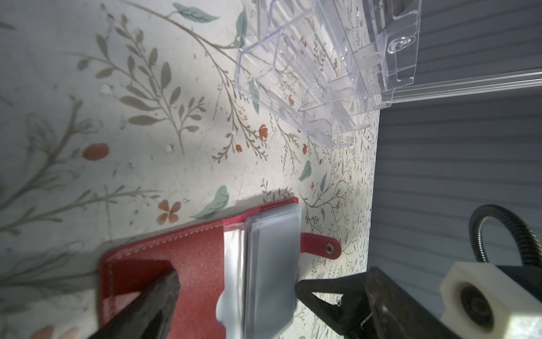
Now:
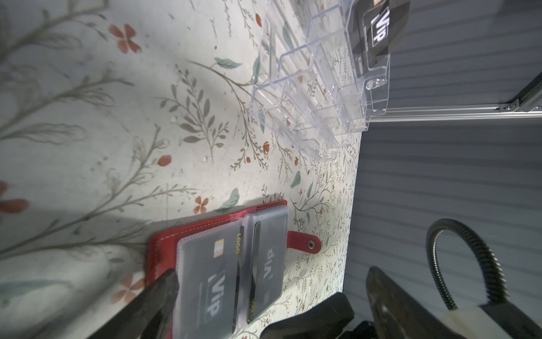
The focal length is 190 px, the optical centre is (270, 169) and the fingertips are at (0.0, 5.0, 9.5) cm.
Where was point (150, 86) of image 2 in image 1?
[51, 33]
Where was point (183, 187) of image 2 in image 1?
[136, 189]
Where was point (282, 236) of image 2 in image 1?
[296, 240]
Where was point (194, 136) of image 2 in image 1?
[147, 116]
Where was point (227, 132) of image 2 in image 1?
[204, 112]
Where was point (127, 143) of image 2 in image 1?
[13, 125]
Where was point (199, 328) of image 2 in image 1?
out of view
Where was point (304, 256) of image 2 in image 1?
[320, 258]
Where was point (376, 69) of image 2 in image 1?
[404, 16]
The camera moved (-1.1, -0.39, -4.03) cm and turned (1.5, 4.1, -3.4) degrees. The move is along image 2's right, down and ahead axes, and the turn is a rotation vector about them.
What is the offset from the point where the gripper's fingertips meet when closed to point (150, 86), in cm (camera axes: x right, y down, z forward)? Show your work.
Same point in image 1: (51, 33)
Lens distortion: small
Without the rotation = (51, 33) rotated by (-1.5, -4.1, 3.4) degrees = (31, 15)
Disparity in x = 31 - 150 = -119 px
Pixels from centre = 31 - 270 = -239 px
Depth = (focal length * move right - pixels from centre * move ahead) / disparity = (190 * (-1.1) - (-239) * (-4.03)) / (-119) = (-209 - 963.17) / (-119) = -1172.17 / (-119) = 9.9 cm
Right of the camera ≈ -6.2 cm
Down from the camera ≈ -4.0 cm
From the fingertips = (right, down, depth) - fingertips = (-6.2, -4.0, 9.9) - (0.0, 5.0, 9.5) = (-6.2, -9.0, 0.4) cm
Is that point where the fingertips would close? no
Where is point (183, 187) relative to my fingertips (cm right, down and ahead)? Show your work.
Same point in image 1: (136, 189)
Lens distortion: small
Without the rotation = (136, 189) rotated by (-1.5, -4.1, 3.4) degrees = (113, 186)
Disparity in x = 113 - 183 = -70 px
Pixels from centre = 113 - 270 = -157 px
Depth = (focal length * move right - pixels from centre * move ahead) / disparity = (190 * (-1.1) - (-157) * (-4.03)) / (-70) = (-209 - 632.71) / (-70) = -841.71 / (-70) = 12.0 cm
Right of the camera = (x - centre x) * depth / focal length = (183 - 270) * 12.0 / 190 = -5.5 cm
Down from the camera = (y - centre y) * depth / focal length = (187 - 169) * 12.0 / 190 = 1.1 cm
From the fingertips = (right, down, depth) - fingertips = (-5.5, 1.1, 12.0) - (0.0, 5.0, 9.5) = (-5.5, -3.9, 2.5) cm
Is that point where the fingertips would close? no
